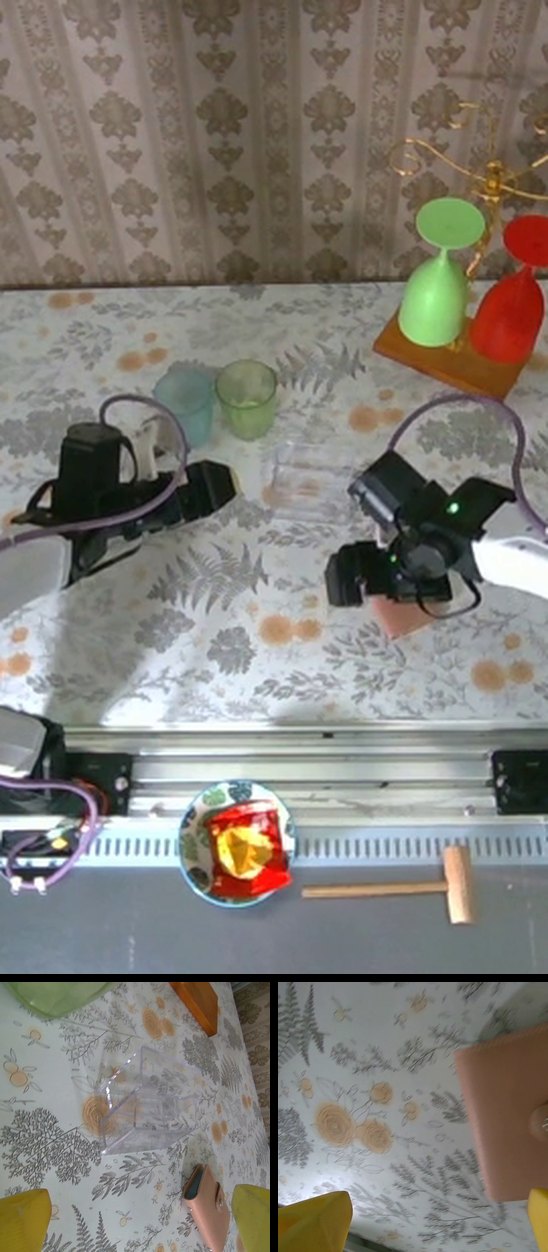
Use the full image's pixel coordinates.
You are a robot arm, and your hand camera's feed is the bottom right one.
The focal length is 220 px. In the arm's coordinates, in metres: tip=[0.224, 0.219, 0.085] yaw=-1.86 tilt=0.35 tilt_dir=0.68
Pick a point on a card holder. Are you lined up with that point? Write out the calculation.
Card holder: pixel (531, 1105)
Going straight down, the gripper lands at: (467, 1140)
Gap right in the picture ≈ 0.040 m
Gap up in the picture ≈ 0.032 m
Picture right, in the arm's axes = (cos(yaw), sin(yaw)) = (cos(-1.86), sin(-1.86)) = (-0.285, -0.958)
Picture up, in the arm's axes = (-sin(yaw), cos(yaw)) = (0.958, -0.285)
Move = gap right * picture right + gap up * picture up = 0.040 * (-0.285, -0.958) + 0.032 * (0.958, -0.285) = (0.019, -0.047) m
New position = tip + move = (0.224, 0.219) + (0.019, -0.047) = (0.243, 0.172) m
Length of the move = sqrt(0.019^2 + (-0.047)^2) = 0.051 m
Lined up (within 0.02 m)? 0.051 >= 0.02, so no
